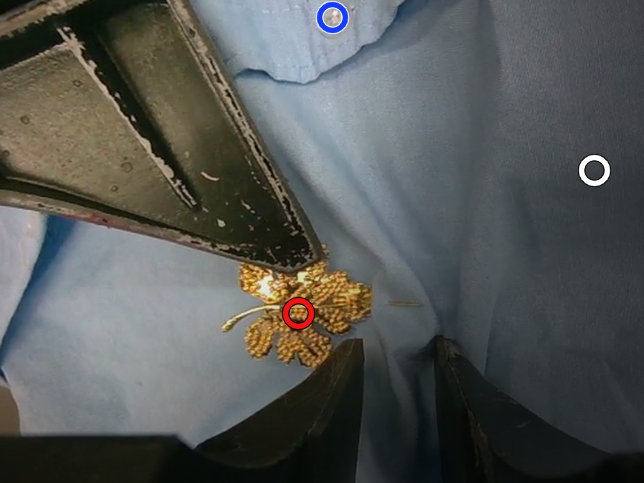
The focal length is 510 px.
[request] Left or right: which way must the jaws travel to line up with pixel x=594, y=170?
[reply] Should be right.
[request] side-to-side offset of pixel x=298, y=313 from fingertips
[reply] For pixel x=298, y=313: 31 mm to the left.
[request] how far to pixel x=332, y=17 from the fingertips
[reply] About 98 mm.
